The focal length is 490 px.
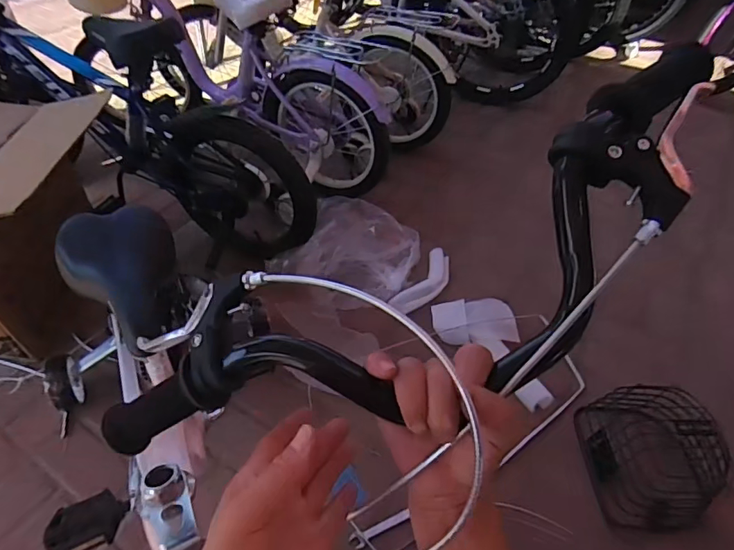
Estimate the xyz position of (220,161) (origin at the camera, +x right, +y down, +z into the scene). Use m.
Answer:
(-0.342, -0.265, 1.132)

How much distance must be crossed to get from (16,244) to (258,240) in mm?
500

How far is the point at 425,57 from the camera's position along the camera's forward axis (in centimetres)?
148.0

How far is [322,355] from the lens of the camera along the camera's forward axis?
326 millimetres

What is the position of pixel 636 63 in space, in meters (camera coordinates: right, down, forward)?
(1.150, -0.906, 2.096)

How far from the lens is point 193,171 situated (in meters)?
1.143

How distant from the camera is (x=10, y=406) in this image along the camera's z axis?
0.969 meters

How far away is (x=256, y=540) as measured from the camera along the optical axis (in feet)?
0.795

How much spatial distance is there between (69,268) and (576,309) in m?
0.590

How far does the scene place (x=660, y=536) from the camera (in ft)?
2.860

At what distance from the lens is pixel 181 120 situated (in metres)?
1.089

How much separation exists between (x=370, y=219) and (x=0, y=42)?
928 millimetres

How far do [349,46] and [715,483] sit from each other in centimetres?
136.8

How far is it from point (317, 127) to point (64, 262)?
2.851 ft

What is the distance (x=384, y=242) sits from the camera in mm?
1299

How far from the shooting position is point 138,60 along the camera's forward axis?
0.995 m

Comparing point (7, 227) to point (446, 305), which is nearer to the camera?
point (7, 227)

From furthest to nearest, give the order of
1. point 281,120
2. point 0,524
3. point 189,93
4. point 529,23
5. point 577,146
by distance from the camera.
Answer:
1. point 529,23
2. point 189,93
3. point 281,120
4. point 0,524
5. point 577,146

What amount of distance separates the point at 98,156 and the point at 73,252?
3.261 feet

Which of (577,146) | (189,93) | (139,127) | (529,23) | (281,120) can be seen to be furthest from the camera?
(529,23)

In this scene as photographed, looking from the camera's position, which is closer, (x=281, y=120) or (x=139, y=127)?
(x=139, y=127)

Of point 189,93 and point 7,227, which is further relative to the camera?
point 189,93

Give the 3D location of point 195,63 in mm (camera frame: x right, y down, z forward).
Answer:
(-509, -626, 1434)
